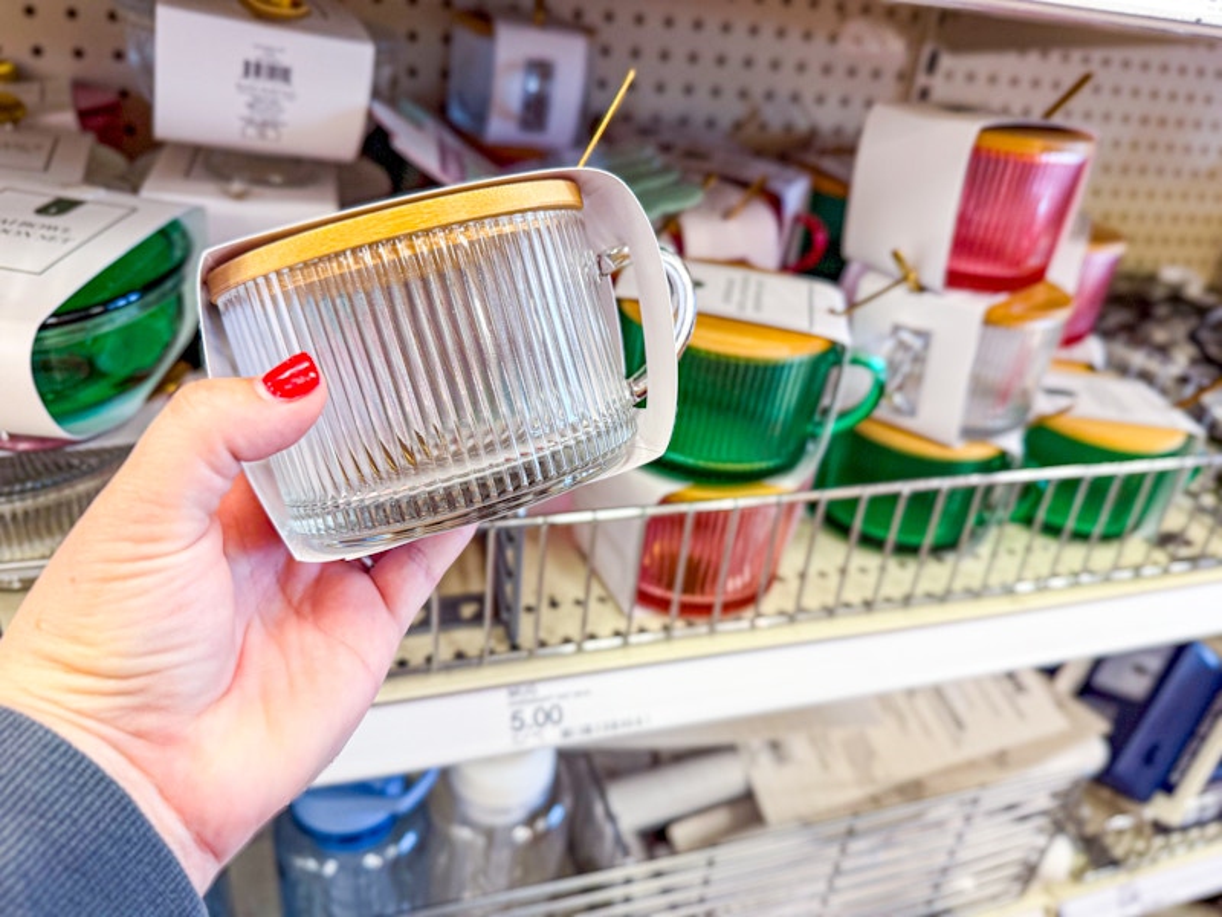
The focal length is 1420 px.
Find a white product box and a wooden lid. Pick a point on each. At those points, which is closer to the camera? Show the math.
White product box: pixel (927, 193), depth ≈ 66.3 cm
Wooden lid: pixel (394, 225), depth ≈ 42.2 cm
Comparison: 42.2 < 66.3
Closer to the camera: wooden lid
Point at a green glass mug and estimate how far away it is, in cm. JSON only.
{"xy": [749, 395], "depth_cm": 60.8}
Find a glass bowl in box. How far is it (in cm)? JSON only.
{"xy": [113, 335], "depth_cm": 54.5}
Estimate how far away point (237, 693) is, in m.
0.503
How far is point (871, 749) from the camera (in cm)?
87.8
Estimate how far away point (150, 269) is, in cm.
55.6
